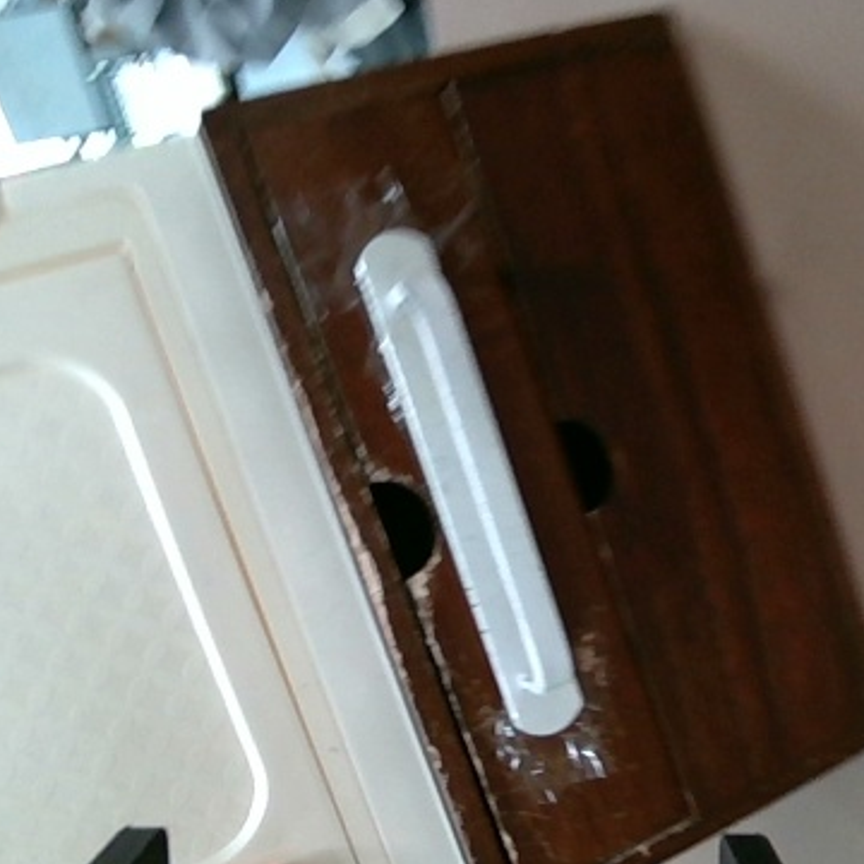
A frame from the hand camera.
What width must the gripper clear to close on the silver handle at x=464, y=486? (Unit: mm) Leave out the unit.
32
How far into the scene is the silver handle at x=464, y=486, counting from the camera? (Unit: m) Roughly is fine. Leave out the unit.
0.36
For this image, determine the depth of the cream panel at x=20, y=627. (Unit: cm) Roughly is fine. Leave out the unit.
34
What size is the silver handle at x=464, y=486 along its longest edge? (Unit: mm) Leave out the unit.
209
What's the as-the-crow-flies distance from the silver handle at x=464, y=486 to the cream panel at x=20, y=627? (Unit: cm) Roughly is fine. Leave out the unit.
17
